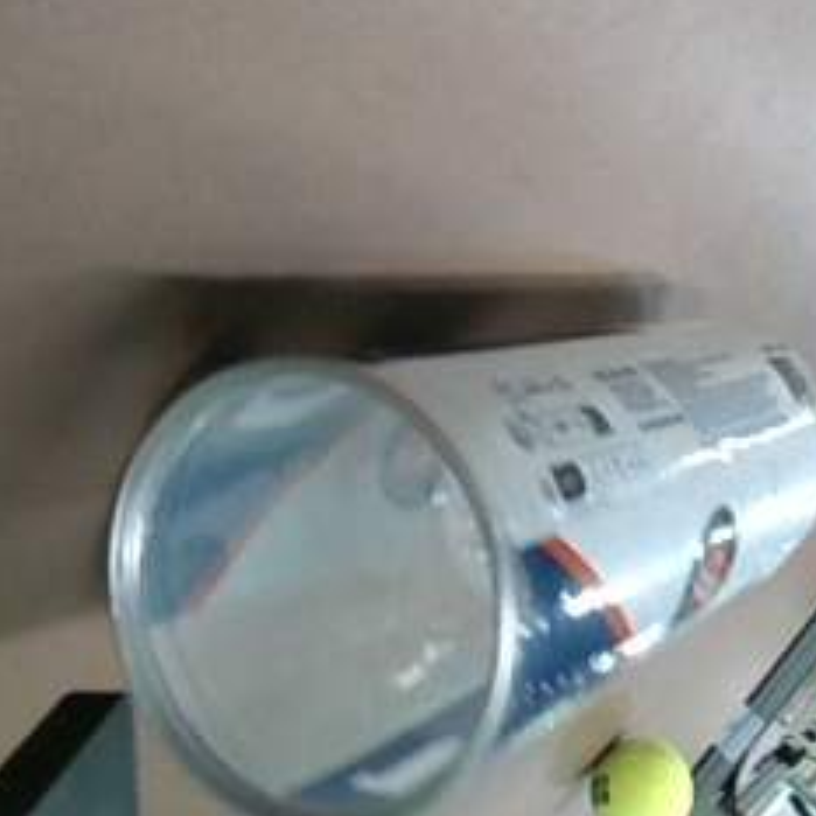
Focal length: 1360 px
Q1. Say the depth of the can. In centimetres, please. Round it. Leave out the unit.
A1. 23

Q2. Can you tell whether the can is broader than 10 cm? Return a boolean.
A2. False

